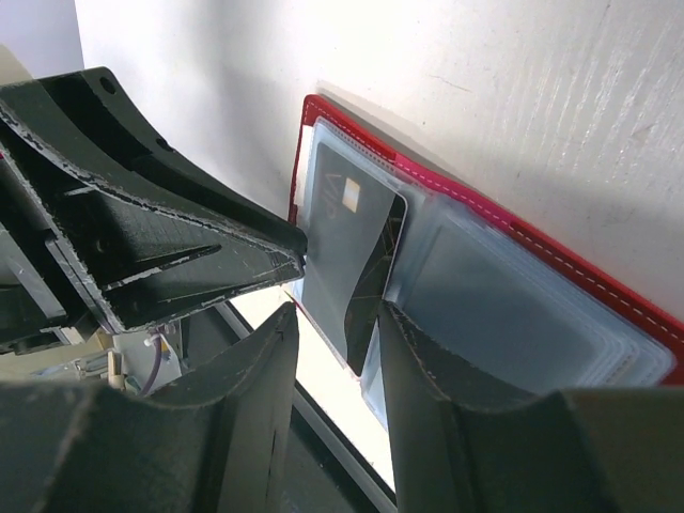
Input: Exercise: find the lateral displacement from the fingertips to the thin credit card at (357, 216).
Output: Right: 0.7 centimeters.
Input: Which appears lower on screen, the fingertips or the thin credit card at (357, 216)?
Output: The fingertips.
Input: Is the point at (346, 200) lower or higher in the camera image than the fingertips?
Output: Higher.
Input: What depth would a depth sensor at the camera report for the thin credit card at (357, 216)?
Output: Approx. 16.5 centimeters.
